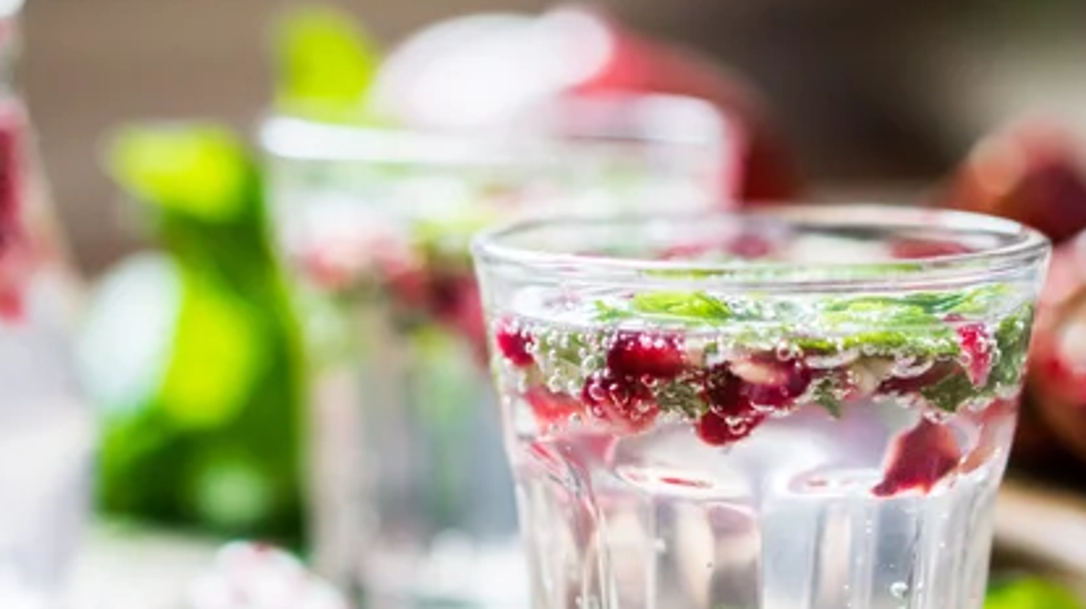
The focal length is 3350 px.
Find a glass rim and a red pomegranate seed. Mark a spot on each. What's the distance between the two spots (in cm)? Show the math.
Glass rim: at (775, 273), depth ≈ 50.2 cm
Red pomegranate seed: at (919, 461), depth ≈ 50.2 cm
Gap in the image plane ≈ 3.6 cm
Depth gap = 50.2 − 50.2 = 0.0 cm
Distance = √(gap in the image plane² + depth gap²) = √(3.6² + 0.0²) = 3.6 cm
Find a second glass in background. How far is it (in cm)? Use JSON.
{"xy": [435, 333], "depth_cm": 65.4}
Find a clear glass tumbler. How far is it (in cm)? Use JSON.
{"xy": [760, 500], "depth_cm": 50.6}
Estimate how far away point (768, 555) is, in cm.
51.0
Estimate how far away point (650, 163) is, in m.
0.661
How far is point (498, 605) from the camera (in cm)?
65.2
